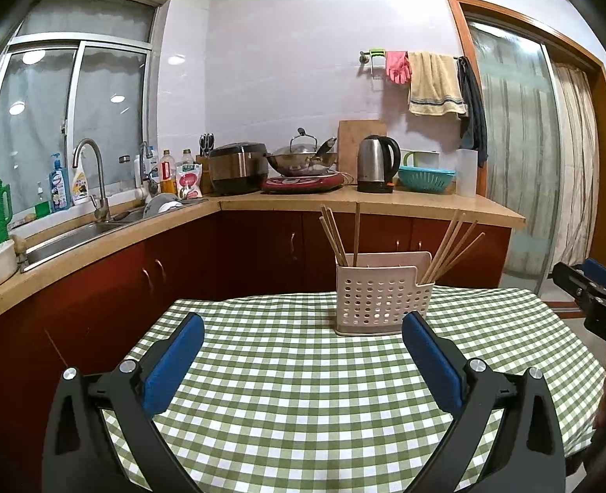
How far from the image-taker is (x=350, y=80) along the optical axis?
1066mm

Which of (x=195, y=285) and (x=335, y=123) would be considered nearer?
(x=195, y=285)

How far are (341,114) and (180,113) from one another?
100.7cm

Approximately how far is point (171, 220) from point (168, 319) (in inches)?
13.71

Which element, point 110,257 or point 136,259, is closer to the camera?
point 110,257

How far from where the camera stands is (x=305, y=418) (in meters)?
0.265

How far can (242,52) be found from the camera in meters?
1.190

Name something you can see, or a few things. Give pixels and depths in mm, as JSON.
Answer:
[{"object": "checked counter", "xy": [287, 405], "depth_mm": 288}, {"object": "caddy", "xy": [376, 299], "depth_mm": 397}]

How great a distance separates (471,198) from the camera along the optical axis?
2.687ft

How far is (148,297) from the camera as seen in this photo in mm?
620

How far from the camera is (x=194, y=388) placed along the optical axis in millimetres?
307

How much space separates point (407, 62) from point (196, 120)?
1.347m

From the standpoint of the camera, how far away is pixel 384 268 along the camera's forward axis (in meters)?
0.373

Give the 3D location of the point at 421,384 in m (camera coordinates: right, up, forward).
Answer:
(0.184, -0.213, 0.296)

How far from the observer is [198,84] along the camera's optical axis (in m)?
1.298

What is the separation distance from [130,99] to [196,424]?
5.486 feet

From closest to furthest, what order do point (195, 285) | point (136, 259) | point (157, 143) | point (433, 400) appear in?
point (433, 400)
point (136, 259)
point (195, 285)
point (157, 143)

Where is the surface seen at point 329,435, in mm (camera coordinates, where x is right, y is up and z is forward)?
(34, -241, 236)
